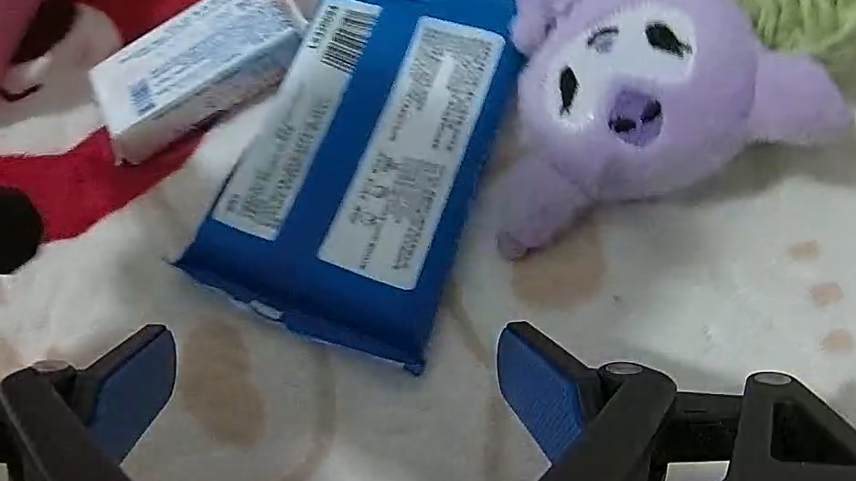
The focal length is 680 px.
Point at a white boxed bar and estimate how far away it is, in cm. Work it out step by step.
Position in the image: (197, 70)
Endpoints: (103, 124), (297, 8)
Size in pixels = √((297 - 103)² + (124 - 8)²) = 226 px
Physical size ≈ 8.3 cm
Distance = focal length · physical size / size in pixels = 680 · 8.3 / 226 = 25.0 cm
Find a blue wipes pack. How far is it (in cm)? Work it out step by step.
Position in the image: (358, 156)
Endpoints: (267, 121), (477, 191)
Size in pixels = √((477 - 267)² + (191 - 121)²) = 221 px
Physical size ≈ 7.1 cm
Distance = focal length · physical size / size in pixels = 680 · 7.1 / 221 = 21.8 cm
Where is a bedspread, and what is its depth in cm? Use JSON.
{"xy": [754, 308], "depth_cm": 16.2}
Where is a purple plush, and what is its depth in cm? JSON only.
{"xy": [635, 80], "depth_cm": 16.5}
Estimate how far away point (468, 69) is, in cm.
21.2
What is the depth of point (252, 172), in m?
0.213
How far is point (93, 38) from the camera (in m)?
0.281
